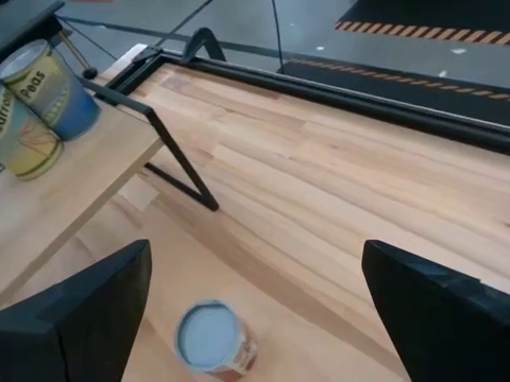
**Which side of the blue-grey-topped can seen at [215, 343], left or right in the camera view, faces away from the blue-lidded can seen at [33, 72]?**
right

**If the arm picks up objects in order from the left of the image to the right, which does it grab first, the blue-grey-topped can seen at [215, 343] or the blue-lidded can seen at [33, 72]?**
the blue-lidded can

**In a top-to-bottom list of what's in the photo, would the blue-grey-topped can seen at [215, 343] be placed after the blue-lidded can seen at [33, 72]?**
yes

